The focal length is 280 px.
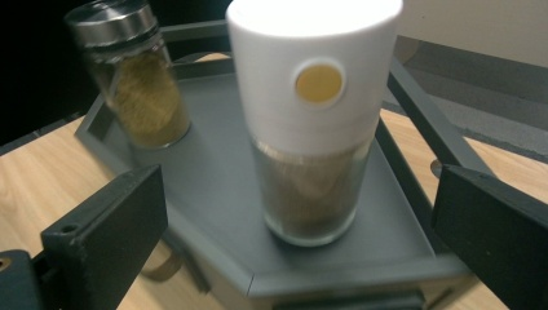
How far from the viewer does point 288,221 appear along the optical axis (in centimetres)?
15.7

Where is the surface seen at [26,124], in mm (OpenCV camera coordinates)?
(-444, -54, 501)

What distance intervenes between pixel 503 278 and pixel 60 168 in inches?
19.70

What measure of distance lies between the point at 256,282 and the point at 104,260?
8.9 cm

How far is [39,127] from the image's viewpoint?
51.6 cm

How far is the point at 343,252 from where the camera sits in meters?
0.17

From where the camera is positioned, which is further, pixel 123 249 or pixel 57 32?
pixel 57 32

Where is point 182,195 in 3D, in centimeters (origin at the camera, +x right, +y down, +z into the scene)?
(-6.5, 2.9, 20.2)

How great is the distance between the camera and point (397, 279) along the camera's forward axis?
135 mm

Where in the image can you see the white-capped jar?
(313, 129)

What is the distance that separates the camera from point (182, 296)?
10.75 inches

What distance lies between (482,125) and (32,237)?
174.5 centimetres

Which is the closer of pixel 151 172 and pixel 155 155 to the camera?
pixel 151 172

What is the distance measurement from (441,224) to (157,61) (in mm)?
186

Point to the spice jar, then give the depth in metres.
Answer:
(138,83), 0.188 metres

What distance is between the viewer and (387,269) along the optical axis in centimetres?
13.8

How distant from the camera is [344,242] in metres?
0.17

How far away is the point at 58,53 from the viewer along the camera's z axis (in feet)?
1.64
